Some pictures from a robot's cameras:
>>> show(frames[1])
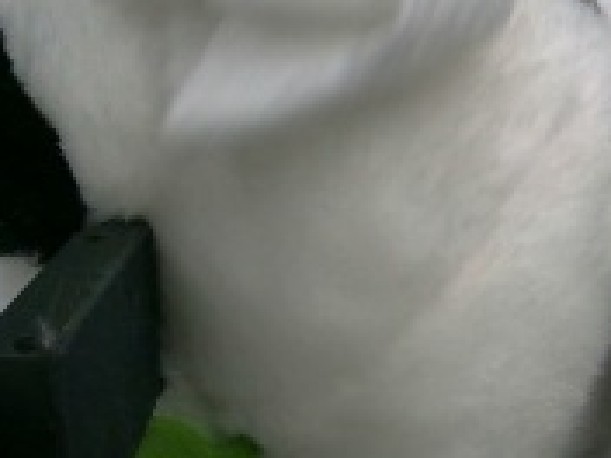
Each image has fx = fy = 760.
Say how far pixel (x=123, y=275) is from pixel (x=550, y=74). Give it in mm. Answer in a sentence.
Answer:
In the real scene, pixel (x=123, y=275) and pixel (x=550, y=74) are separated by 50 millimetres, point to point.
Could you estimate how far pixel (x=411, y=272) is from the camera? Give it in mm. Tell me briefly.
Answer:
Pixel (x=411, y=272) has a depth from the camera of 78 millimetres.
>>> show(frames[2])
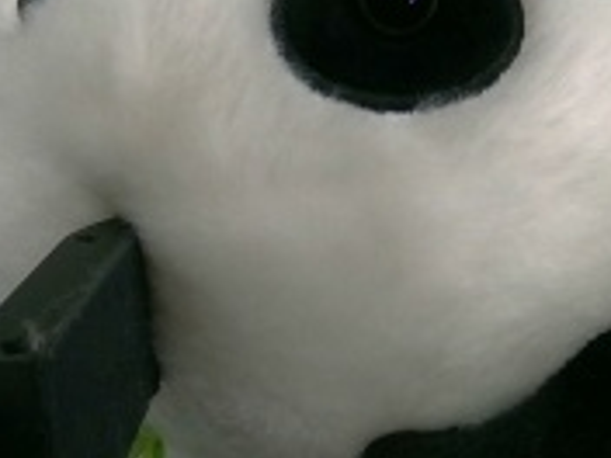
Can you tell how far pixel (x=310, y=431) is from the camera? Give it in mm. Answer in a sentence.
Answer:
In this image, the depth of pixel (x=310, y=431) is roughly 109 millimetres.
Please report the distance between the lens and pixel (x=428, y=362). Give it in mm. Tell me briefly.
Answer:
Pixel (x=428, y=362) appears at a camera distance of 97 millimetres.
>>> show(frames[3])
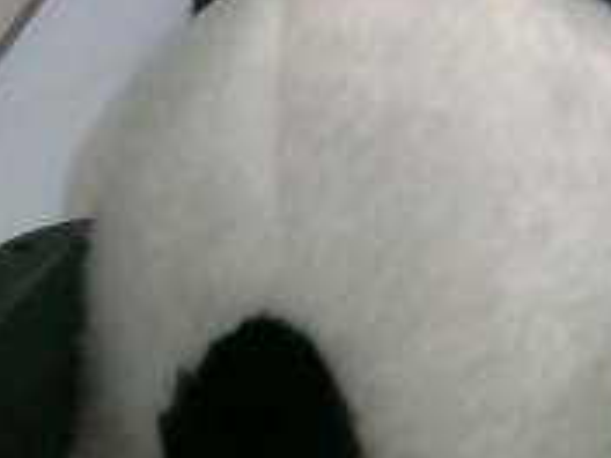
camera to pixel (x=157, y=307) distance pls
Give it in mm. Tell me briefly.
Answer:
Looking through the camera, pixel (x=157, y=307) is about 91 millimetres away.
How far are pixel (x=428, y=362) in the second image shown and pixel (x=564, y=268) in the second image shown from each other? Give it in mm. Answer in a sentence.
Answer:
A straight line from pixel (x=428, y=362) in the second image shown to pixel (x=564, y=268) in the second image shown would be 21 millimetres long.
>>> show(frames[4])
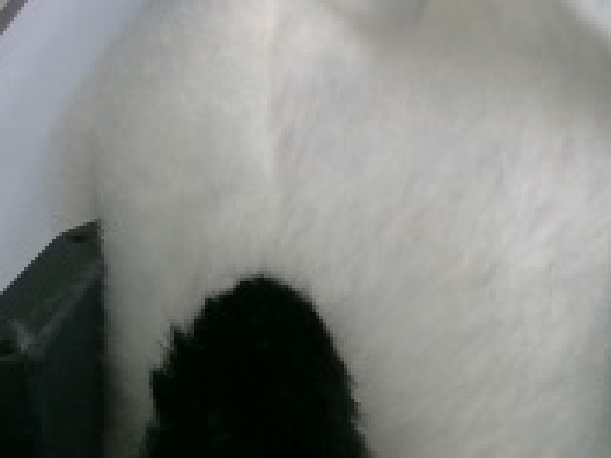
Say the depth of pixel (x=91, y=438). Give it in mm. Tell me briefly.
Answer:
From the lens, pixel (x=91, y=438) is about 80 millimetres away.
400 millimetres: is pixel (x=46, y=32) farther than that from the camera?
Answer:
no
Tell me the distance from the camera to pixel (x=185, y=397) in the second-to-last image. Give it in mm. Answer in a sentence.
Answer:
The range from the camera to pixel (x=185, y=397) in the second-to-last image is 88 millimetres.
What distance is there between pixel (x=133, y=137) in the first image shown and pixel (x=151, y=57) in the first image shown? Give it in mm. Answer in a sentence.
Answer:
The 3D distance between pixel (x=133, y=137) in the first image shown and pixel (x=151, y=57) in the first image shown comes to 9 millimetres.
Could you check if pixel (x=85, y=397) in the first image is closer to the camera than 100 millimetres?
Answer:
yes
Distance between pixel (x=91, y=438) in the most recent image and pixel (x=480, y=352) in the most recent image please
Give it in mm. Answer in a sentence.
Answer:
The 3D distance between pixel (x=91, y=438) in the most recent image and pixel (x=480, y=352) in the most recent image comes to 41 millimetres.
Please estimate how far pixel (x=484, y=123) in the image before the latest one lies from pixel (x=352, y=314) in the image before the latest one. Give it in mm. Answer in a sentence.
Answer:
The actual distance between pixel (x=484, y=123) in the image before the latest one and pixel (x=352, y=314) in the image before the latest one is close to 27 millimetres.
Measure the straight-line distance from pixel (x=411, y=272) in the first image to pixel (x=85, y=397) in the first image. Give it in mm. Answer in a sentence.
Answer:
The real-world distance between pixel (x=411, y=272) in the first image and pixel (x=85, y=397) in the first image is approximately 34 millimetres.
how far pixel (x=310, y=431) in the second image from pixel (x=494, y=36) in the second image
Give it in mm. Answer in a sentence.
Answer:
Pixel (x=494, y=36) in the second image lies at a distance from pixel (x=310, y=431) in the second image of about 60 millimetres.
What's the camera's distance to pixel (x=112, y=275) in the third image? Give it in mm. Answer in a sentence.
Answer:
Pixel (x=112, y=275) in the third image is at a depth of 95 millimetres.
